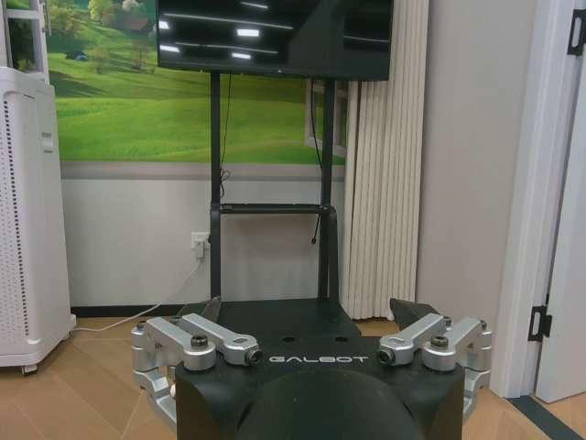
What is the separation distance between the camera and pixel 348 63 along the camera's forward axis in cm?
152.1

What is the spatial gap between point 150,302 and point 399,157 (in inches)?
56.13

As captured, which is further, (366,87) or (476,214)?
(366,87)

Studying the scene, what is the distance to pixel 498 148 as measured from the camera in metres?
1.26

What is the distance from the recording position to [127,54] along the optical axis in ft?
5.29

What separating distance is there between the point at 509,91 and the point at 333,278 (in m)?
0.97

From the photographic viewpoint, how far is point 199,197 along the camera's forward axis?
5.770 feet

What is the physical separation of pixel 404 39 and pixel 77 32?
1.46m

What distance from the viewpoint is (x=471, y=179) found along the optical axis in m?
1.41

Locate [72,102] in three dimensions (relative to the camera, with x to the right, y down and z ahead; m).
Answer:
(-0.985, -0.546, 1.615)

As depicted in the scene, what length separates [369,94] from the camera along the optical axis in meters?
1.65

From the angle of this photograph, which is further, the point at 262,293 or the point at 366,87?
the point at 262,293

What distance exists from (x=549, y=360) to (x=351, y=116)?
1221 millimetres

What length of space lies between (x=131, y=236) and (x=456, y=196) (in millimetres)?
1508

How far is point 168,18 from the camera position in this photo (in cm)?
136.8

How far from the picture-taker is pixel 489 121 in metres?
1.31

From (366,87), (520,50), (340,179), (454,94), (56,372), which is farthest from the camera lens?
(340,179)

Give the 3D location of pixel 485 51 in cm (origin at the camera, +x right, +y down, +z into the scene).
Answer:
(73.1, -63.5, 132.4)

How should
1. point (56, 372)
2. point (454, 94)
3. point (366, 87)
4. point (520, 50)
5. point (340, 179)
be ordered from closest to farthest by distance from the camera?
point (520, 50) < point (56, 372) < point (454, 94) < point (366, 87) < point (340, 179)

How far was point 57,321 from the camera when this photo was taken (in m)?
1.41

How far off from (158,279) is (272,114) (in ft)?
3.27

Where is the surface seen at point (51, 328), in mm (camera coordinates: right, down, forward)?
(-913, 408, 1364)

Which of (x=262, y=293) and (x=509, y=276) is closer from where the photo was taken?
(x=509, y=276)
